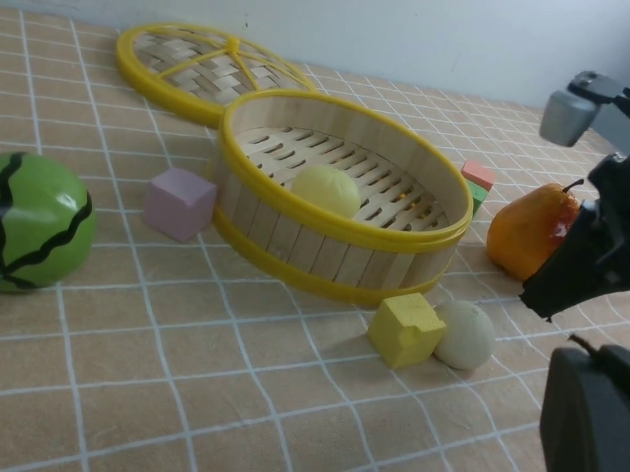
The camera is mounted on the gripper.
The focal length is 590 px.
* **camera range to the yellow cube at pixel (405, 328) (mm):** 385
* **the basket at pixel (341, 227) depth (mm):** 401
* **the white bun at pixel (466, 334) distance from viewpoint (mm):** 393
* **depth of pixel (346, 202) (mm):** 450
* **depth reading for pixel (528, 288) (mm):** 389
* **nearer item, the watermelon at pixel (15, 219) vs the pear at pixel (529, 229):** watermelon
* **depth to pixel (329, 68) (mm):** 843
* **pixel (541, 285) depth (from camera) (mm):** 381
